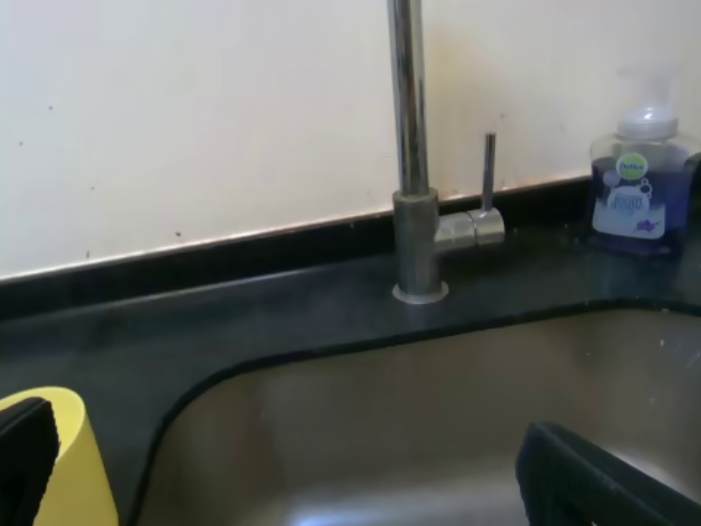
If you cut the picture in two and binned the half without the soap bottle seen at [644, 184], which half, left or right, did you bin?
a. left
b. right
a.
For someone opposite the camera, to bring the soap bottle seen at [644, 184] closer to the faucet seen at [406, 146], should I say move it to your right or left?
a. left
b. right
b.
